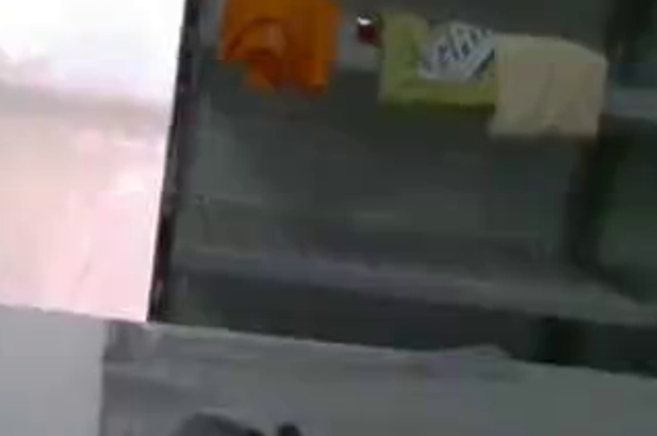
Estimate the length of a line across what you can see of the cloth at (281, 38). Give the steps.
Actual size ≈ 18.1 cm
Edge pixels: (222, 35), (337, 41)
Apparent size = √((337 - 222)² + (41 - 35)²) = 115 px
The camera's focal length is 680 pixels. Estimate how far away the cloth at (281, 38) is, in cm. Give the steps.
Depth = focal length × actual size / apparent size = 680 × 18.1 / 115 = 107.0 cm
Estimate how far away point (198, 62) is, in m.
1.424
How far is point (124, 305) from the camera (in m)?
1.770
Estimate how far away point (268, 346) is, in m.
0.603
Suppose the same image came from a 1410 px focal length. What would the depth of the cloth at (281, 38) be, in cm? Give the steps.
Depth = focal length × actual size / apparent size = 1410 × 18.1 / 115 = 221.9 cm
